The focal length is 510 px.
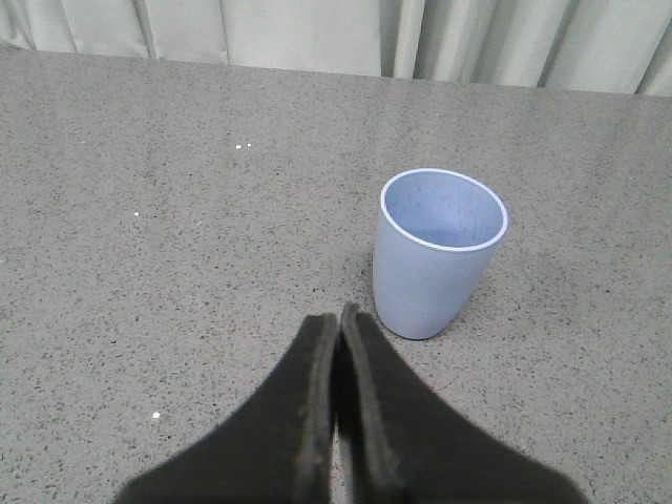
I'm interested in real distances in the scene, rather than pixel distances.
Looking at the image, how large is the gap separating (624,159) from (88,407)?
57.2 centimetres

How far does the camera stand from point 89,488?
27.7cm

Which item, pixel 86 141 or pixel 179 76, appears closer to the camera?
pixel 86 141

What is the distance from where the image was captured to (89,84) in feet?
1.921

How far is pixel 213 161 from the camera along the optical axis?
504 mm

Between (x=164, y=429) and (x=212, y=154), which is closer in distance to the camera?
(x=164, y=429)

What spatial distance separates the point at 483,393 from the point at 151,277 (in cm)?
25.1

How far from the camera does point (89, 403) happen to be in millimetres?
312

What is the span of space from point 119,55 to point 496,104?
472 millimetres

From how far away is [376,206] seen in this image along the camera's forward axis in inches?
18.77

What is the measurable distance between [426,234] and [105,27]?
479 mm

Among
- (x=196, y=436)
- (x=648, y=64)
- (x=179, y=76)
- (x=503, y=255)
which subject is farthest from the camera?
(x=648, y=64)

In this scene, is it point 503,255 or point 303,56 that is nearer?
point 503,255

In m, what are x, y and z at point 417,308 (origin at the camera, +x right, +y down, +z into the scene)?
(0.052, 0.051, 0.333)

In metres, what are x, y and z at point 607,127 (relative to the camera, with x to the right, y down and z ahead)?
(0.329, -0.123, 0.632)

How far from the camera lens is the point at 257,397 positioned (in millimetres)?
81

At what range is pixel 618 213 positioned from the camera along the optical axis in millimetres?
505

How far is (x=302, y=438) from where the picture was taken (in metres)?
0.069

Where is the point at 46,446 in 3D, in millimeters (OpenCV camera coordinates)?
(-163, 122, 291)

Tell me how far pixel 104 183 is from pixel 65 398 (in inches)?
8.36

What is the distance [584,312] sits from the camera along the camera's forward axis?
1.326 ft

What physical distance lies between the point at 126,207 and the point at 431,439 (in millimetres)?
423

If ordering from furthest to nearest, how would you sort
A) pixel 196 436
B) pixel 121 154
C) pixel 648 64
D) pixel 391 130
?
1. pixel 648 64
2. pixel 391 130
3. pixel 121 154
4. pixel 196 436
